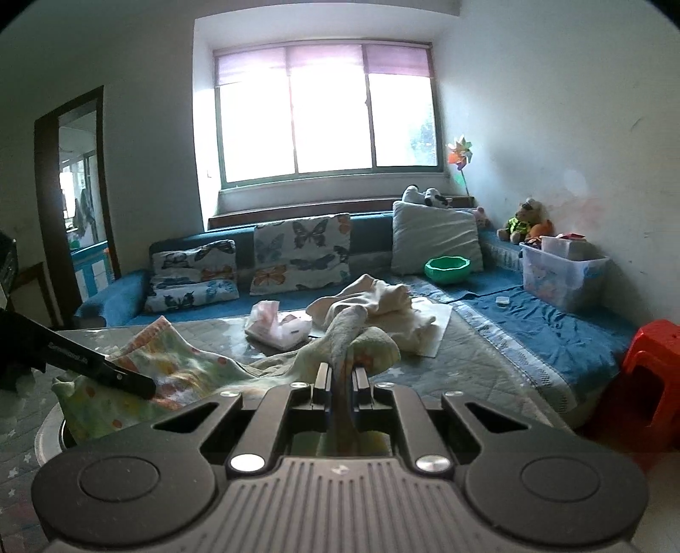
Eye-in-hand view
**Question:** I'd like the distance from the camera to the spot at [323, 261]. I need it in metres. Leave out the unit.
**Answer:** 1.93

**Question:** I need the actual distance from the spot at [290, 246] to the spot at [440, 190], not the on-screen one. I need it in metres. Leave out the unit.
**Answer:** 1.64

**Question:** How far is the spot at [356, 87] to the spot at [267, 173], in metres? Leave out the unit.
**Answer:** 1.18

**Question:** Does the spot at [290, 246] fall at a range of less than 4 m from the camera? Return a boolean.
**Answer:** true

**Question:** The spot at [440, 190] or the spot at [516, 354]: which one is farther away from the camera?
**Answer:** spot at [440, 190]

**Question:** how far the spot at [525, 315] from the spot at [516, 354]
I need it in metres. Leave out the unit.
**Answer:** 0.35

